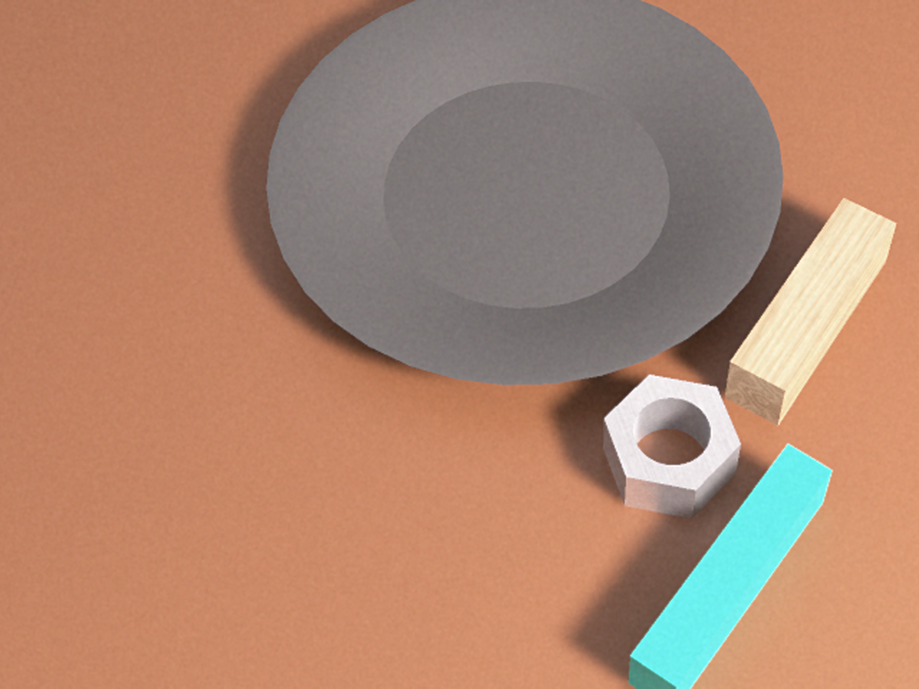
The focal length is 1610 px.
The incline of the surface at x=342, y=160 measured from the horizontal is 20 deg.
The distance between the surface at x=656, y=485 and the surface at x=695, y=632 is 5.2 centimeters.
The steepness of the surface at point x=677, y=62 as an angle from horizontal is 20 deg.
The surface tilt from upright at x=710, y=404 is 89 deg.
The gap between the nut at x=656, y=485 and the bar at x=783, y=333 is 0.9 centimeters.
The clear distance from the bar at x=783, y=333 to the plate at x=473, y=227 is 1.2 centimeters.
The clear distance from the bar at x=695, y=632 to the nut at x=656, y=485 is 1.2 centimeters.
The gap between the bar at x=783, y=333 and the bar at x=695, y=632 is 1.9 centimeters.
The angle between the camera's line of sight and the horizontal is 57 deg.
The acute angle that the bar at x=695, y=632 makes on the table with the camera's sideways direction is 52 deg.
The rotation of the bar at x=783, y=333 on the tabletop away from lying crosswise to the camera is 55 deg.
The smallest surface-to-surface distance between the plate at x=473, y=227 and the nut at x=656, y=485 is 0.7 centimeters.
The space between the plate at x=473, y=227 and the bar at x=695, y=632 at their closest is 5.2 centimeters.
